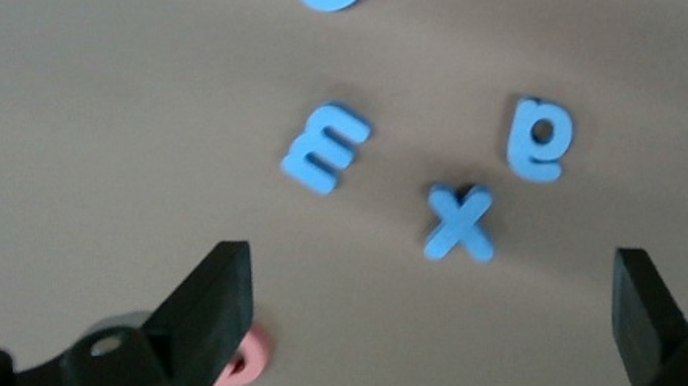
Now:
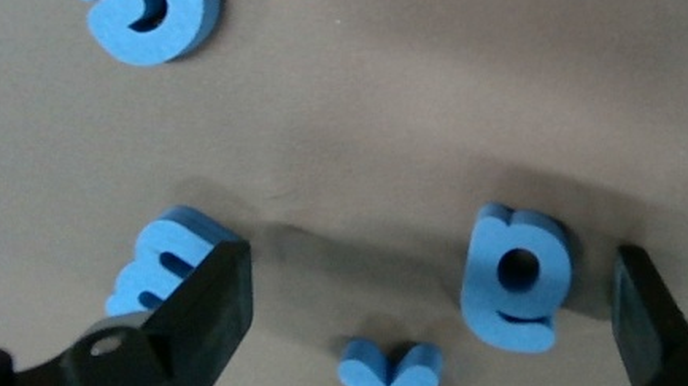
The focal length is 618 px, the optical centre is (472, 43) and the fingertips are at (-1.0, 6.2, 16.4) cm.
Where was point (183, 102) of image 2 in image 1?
[344, 34]
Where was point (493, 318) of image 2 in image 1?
[526, 160]
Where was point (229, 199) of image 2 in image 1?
[365, 95]
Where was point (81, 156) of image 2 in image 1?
[274, 67]
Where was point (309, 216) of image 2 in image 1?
[414, 105]
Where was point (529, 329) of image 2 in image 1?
[547, 167]
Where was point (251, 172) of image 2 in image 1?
[381, 79]
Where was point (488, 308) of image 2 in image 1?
[523, 155]
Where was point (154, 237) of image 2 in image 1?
[320, 117]
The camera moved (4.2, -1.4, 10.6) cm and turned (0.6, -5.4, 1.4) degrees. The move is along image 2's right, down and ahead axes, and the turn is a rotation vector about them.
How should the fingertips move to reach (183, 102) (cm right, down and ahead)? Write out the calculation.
In image 1: (344, 34)
Lens distortion: small
With the camera's turn undone = (344, 34) rotated by (-0.6, 5.4, -1.4) degrees = (404, 43)
Shift in x = 404 - 183 = 221 px
Pixels from centre = 404 - 472 = -68 px
Depth = (focal length * move right - pixels from centre * move ahead) / shift = (618 * 4.2 - (-68) * 10.6) / 221 = (2595.6 - (-720.8)) / 221 = 3316.4 / 221 = 15.0 cm
Right of the camera = (x - centre x) * depth / focal length = (183 - 472) * 15.0 / 618 = -7.0 cm
Down from the camera = (y - centre y) * depth / focal length = (102 - 43) * 15.0 / 618 = 1.4 cm
Offset = (right, down, depth) - fingertips = (-7.0, 1.4, 15.0) - (-1.0, 6.2, 16.4) = (-6.0, -4.8, -1.4) cm
Between the fingers? no
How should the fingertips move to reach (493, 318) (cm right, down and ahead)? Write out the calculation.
In image 1: (526, 160)
Lens distortion: small
With the camera's turn undone = (526, 160) rotated by (-0.6, 5.4, -1.4) degrees = (589, 166)
Shift in y = 166 - 318 = -152 px
Pixels from centre = 166 - 43 = 123 px
Depth = (focal length * move down - pixels from centre * move ahead) / shift = (618 * (-1.4) - 123 * 10.6) / (-152) = (-865.2 - 1303.8) / (-152) = -2169 / (-152) = 14.3 cm
Right of the camera = (x - centre x) * depth / focal length = (493 - 472) * 14.3 / 618 = 0.5 cm
Down from the camera = (y - centre y) * depth / focal length = (318 - 43) * 14.3 / 618 = 6.4 cm
Offset = (right, down, depth) - fingertips = (0.5, 6.4, 14.3) - (-1.0, 6.2, 16.4) = (1.5, 0.2, -2.1) cm
Between the fingers? yes
